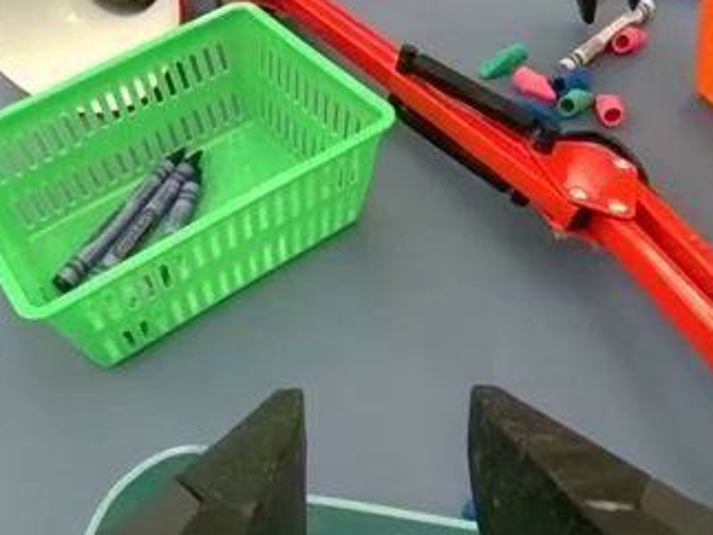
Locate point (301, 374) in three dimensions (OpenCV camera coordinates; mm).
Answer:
(-21, 40, 267)

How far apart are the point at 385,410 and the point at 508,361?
0.050 metres

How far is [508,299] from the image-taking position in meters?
0.287

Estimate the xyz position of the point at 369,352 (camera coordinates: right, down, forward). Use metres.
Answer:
(0.005, 0.033, 0.273)

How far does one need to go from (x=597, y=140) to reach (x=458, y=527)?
182 mm

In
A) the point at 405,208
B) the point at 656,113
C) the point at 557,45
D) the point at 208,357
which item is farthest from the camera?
the point at 557,45

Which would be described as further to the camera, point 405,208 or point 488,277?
point 405,208

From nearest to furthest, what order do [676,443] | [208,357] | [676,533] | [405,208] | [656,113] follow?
[676,533] < [676,443] < [208,357] < [405,208] < [656,113]

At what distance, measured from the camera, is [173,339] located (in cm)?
28.0

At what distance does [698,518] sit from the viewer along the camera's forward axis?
68 mm

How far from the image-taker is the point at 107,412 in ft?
0.853

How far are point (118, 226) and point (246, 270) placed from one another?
6.6 centimetres

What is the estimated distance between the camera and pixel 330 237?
1.023 feet

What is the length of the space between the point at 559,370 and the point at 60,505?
183 mm

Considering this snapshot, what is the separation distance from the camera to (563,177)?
0.274 m

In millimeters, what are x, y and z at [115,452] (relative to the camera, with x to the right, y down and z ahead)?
(-86, 66, 249)

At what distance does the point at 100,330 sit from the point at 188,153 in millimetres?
124

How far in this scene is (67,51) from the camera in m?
0.381

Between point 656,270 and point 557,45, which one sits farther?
point 557,45

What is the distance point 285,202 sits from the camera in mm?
266

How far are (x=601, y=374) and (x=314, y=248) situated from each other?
125 millimetres

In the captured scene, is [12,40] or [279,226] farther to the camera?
[12,40]

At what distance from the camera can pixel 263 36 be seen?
0.322 meters
